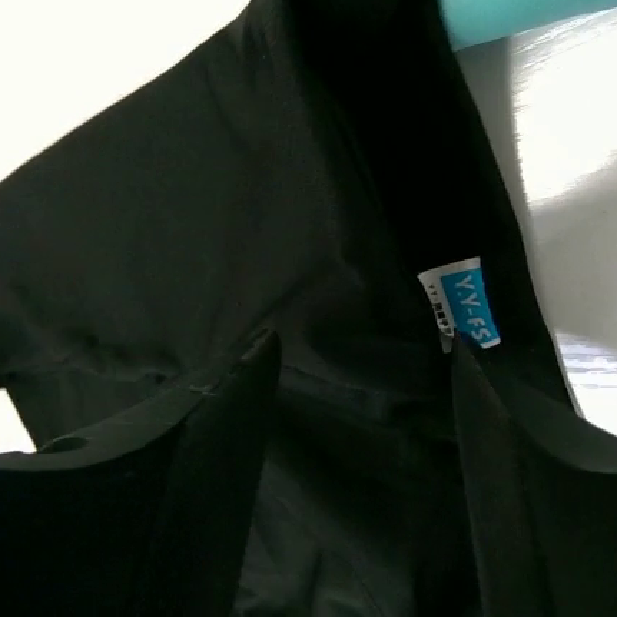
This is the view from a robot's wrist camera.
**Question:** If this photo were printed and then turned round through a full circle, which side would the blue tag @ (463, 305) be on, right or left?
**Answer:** right

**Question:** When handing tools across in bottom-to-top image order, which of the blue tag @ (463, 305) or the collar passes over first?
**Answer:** the blue tag

